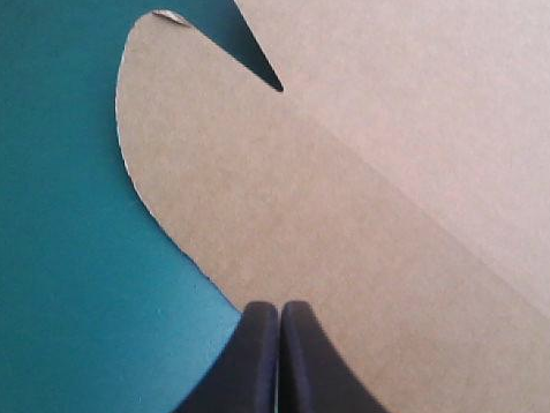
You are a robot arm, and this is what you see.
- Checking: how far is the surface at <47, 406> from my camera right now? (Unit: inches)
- approximately 11.1 inches
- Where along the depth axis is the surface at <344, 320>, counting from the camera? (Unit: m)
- approximately 0.281 meters
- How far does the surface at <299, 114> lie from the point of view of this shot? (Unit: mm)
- approximately 316 millimeters
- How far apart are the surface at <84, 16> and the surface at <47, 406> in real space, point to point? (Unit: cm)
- approximately 23.3 centimeters
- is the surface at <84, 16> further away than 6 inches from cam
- yes
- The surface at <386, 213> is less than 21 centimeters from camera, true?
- no
